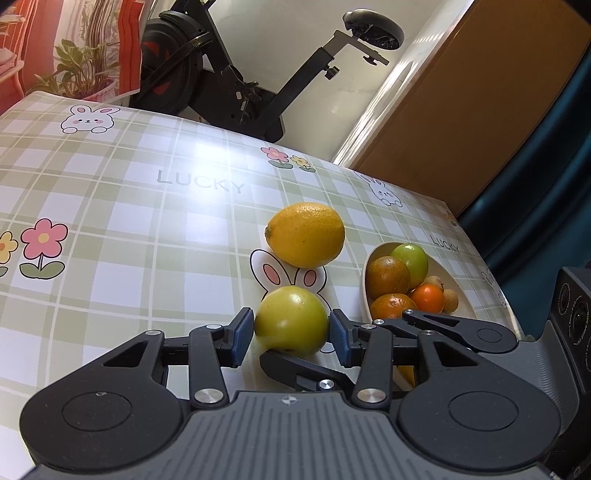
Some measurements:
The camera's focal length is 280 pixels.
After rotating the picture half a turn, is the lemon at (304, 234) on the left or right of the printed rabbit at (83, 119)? left
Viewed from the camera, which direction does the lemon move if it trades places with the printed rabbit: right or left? left
